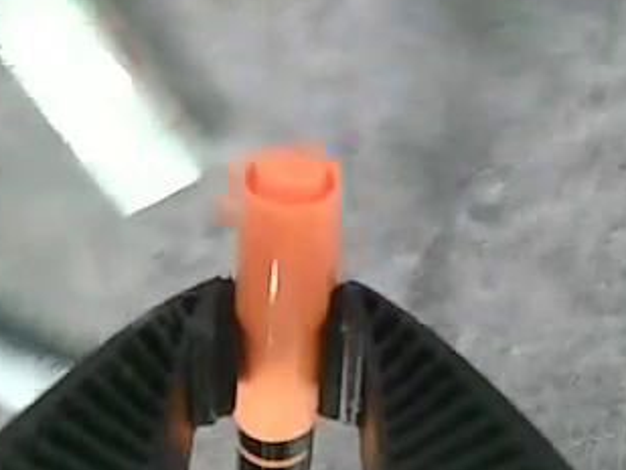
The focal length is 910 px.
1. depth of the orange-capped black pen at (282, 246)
12.1 centimetres
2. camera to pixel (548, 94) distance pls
17.8 centimetres
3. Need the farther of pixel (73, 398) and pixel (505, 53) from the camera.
pixel (505, 53)
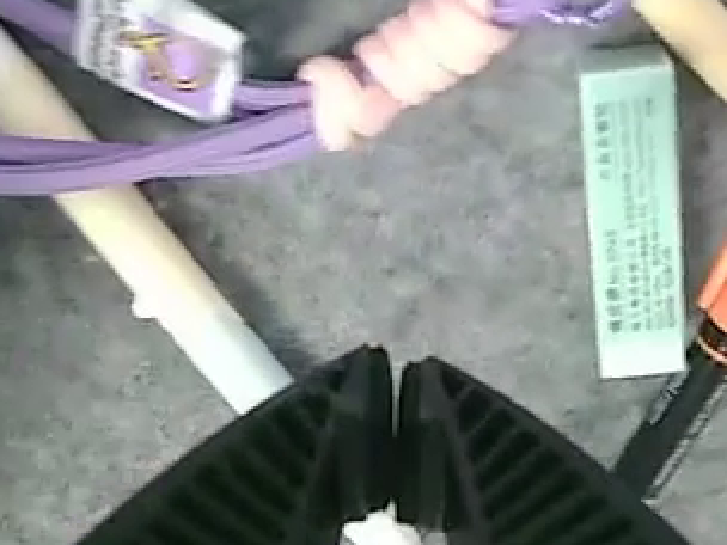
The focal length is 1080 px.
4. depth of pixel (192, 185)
21.0 centimetres
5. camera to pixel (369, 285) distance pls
21.5 centimetres
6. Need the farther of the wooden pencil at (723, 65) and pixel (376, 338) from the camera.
pixel (376, 338)
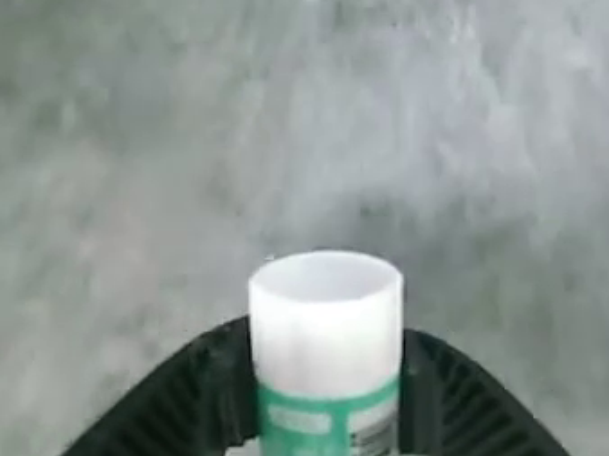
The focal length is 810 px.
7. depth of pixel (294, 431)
11.2 centimetres
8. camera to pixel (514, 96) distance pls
12.2 centimetres
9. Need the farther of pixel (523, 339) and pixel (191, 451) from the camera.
pixel (523, 339)
